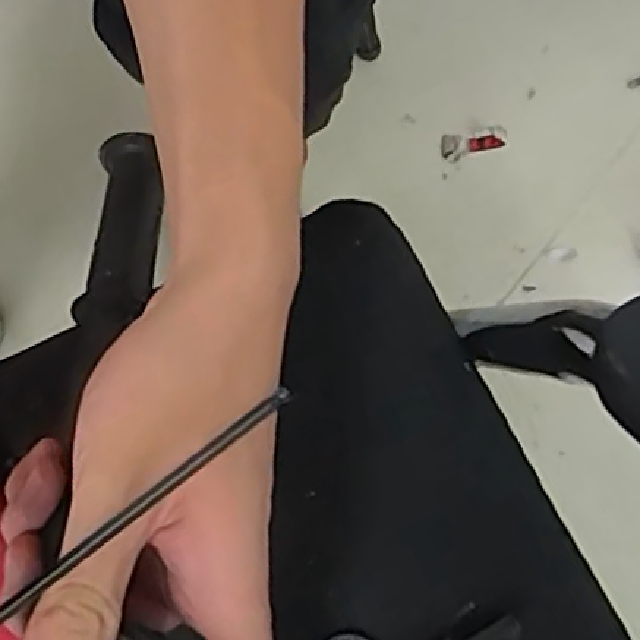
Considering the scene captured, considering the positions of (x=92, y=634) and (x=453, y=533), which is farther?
(x=453, y=533)

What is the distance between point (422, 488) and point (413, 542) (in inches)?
0.84

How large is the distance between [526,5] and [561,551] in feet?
2.279

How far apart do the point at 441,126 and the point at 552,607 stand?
600 mm

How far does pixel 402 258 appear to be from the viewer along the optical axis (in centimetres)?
38.5

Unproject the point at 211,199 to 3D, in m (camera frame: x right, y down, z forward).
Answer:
(-0.033, -0.037, 0.248)

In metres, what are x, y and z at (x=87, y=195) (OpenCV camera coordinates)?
(-0.244, -0.131, 0.852)

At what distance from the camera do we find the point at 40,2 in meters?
0.874

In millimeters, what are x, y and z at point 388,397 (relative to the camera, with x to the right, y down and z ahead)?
(29, 32, 370)

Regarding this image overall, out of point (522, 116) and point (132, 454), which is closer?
point (132, 454)

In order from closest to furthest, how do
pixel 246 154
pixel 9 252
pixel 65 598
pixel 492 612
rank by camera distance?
1. pixel 65 598
2. pixel 246 154
3. pixel 492 612
4. pixel 9 252

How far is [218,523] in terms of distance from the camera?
236mm

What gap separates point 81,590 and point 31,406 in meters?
0.134

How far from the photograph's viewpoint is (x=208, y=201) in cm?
24.8

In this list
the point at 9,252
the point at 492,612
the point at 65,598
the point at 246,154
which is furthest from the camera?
the point at 9,252

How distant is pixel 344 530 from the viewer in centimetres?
36.1

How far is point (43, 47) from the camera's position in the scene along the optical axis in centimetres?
87.5

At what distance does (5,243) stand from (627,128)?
660mm

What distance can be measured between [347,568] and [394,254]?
13.6cm

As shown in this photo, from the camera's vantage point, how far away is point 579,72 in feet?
2.878

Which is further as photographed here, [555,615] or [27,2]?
[27,2]

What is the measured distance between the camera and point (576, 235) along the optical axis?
0.843 metres

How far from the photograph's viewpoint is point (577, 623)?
352 mm
